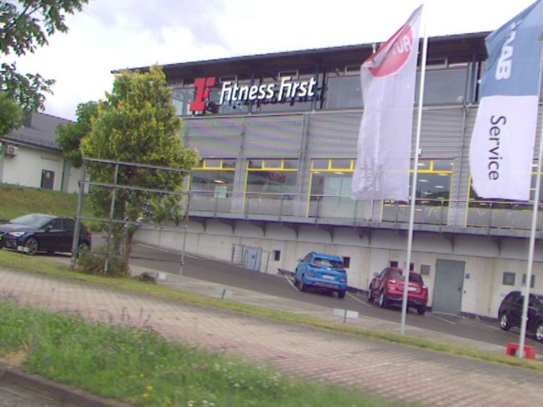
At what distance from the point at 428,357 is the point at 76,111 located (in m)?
49.5

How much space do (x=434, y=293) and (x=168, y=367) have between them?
907 inches

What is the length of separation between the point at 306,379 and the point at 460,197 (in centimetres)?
2296

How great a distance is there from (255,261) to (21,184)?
90.5 feet

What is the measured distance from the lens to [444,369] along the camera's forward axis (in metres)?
9.59

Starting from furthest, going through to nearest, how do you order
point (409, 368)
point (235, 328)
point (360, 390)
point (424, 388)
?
point (235, 328), point (409, 368), point (424, 388), point (360, 390)

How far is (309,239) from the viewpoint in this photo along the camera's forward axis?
3308 cm

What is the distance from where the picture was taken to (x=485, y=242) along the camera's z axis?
2753 centimetres

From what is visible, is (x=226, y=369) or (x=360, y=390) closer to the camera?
(x=226, y=369)

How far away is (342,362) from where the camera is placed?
9.35 m

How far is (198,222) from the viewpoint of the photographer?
37.1 metres

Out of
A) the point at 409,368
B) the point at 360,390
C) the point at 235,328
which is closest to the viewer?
the point at 360,390

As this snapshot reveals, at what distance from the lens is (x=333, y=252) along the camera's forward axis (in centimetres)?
3222

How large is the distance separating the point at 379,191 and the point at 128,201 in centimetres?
861

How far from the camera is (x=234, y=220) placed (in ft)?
118

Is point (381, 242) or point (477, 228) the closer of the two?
point (477, 228)

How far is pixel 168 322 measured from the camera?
1166cm

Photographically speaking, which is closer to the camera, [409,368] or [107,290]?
[409,368]

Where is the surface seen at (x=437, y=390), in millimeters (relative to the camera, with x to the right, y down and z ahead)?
(2020, 2184, 8012)

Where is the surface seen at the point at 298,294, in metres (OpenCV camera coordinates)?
(1.08, 3.38, 26.20)

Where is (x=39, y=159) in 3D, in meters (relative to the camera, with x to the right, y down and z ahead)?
(-17.92, -3.12, 56.49)

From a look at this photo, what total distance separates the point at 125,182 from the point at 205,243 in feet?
57.6

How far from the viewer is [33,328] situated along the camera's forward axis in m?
7.00
